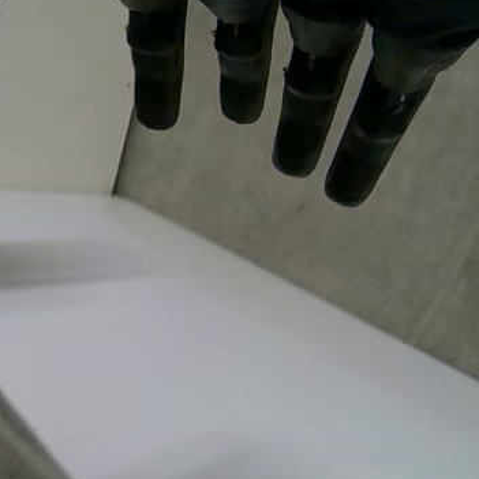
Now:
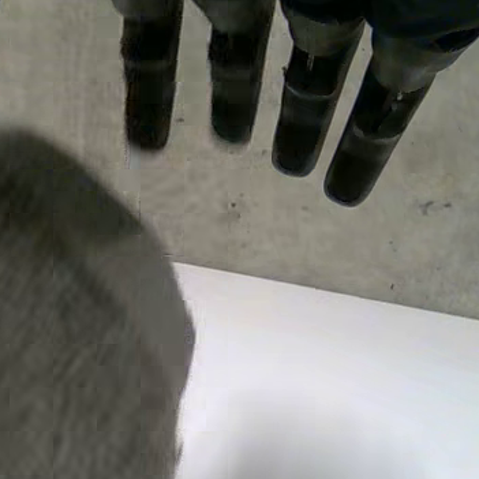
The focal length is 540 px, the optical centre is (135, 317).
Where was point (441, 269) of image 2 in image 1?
out of view
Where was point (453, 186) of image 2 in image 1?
out of view
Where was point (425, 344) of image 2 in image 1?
out of view
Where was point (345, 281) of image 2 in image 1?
out of view
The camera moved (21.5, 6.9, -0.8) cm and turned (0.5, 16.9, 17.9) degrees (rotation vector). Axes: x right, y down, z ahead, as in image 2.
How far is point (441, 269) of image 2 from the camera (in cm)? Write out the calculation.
Match in image 1: out of view, so can't triangulate
Estimated depth ≈ 55.6 cm
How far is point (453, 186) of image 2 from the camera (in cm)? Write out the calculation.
Match in image 1: out of view, so can't triangulate
Estimated depth ≈ 53.0 cm
